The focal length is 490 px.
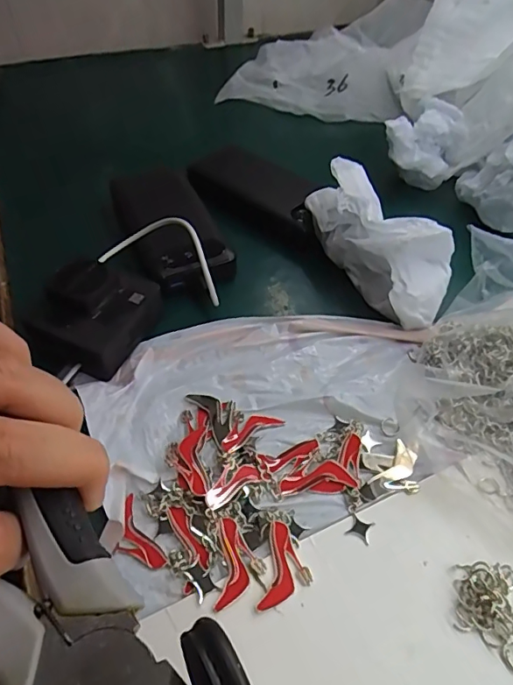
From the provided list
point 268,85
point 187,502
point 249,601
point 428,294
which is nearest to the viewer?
point 249,601

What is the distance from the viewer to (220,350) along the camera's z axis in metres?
0.37

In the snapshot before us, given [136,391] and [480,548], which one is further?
[136,391]

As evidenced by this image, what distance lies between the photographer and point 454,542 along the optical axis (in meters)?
0.28

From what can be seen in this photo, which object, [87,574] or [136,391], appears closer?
[87,574]

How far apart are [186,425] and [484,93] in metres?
0.44

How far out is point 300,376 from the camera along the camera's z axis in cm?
35.5

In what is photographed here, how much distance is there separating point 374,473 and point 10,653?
22.9 cm

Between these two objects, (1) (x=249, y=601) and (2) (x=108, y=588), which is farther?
(1) (x=249, y=601)

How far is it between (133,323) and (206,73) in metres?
0.62

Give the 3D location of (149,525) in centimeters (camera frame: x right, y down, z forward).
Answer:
(-6.2, 10.6, 28.6)

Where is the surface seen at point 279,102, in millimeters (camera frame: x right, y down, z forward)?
(29, -300, 616)

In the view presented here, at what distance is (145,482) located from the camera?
0.982 feet

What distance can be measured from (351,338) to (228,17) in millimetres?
609

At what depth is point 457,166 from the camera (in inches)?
19.42

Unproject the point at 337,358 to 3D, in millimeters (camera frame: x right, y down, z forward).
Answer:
(60, 12, 368)

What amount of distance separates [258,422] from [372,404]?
3.14 inches

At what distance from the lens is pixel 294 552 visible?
0.27 m

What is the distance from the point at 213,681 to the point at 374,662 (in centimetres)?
14.1

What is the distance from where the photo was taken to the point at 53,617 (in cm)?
12.6

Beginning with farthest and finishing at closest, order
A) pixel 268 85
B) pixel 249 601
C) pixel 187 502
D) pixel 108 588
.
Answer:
pixel 268 85, pixel 187 502, pixel 249 601, pixel 108 588

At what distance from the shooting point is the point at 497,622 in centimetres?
25.2

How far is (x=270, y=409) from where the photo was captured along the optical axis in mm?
338
